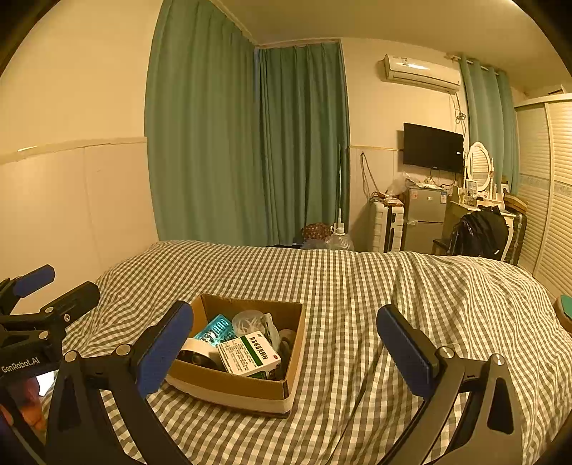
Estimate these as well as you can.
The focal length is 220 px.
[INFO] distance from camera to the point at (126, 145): 0.67 meters
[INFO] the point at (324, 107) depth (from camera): 2.07 meters
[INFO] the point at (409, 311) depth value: 0.43 meters
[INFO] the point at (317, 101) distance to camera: 2.08 meters
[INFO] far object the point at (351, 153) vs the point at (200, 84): the point at (351, 153)
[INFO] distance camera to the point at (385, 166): 2.04 meters
